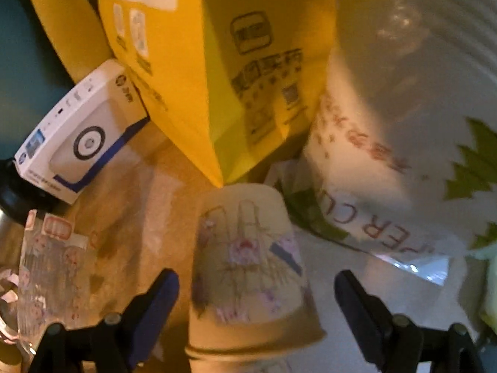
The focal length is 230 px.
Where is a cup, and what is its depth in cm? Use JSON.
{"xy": [253, 306], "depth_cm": 8.6}
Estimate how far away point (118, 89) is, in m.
0.133
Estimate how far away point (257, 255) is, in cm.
9.8
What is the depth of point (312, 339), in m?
0.080
